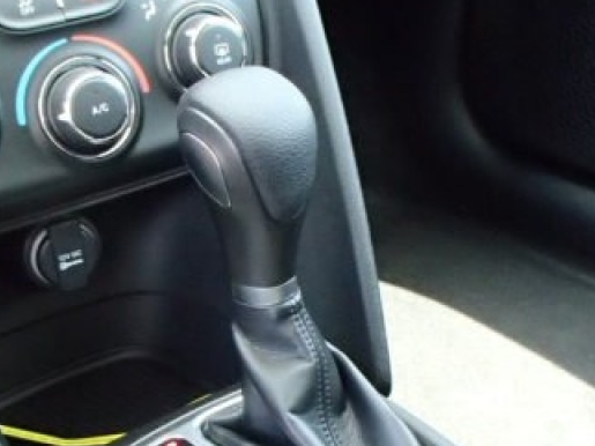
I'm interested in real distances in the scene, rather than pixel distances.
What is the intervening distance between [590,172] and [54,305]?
947 mm

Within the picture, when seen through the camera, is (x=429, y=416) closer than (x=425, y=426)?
No

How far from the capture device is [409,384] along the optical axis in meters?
1.31

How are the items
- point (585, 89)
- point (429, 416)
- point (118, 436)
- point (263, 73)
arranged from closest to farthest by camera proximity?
point (263, 73), point (118, 436), point (429, 416), point (585, 89)

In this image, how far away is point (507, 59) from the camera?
5.35 feet

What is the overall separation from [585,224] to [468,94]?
0.27 meters

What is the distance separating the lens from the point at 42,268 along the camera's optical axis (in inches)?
30.2

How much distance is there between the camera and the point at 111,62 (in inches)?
28.5

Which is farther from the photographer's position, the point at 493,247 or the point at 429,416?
the point at 493,247

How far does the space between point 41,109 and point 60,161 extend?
0.04 meters

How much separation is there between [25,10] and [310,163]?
7.6 inches

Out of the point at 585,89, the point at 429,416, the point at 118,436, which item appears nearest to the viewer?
the point at 118,436

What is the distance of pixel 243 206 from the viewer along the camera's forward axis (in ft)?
2.14

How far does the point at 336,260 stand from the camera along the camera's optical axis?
85cm

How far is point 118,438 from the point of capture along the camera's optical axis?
0.75 m

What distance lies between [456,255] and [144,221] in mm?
838

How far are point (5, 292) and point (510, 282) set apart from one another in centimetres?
90

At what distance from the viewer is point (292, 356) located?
684 mm

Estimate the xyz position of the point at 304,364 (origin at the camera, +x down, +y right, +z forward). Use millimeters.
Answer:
(85, 4, 682)

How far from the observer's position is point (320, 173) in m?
0.84

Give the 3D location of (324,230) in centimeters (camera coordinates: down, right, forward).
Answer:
(1, 2, 86)

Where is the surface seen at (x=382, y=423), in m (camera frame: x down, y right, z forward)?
(0.12, 0.05, 0.68)

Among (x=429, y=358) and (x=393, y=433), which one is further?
(x=429, y=358)
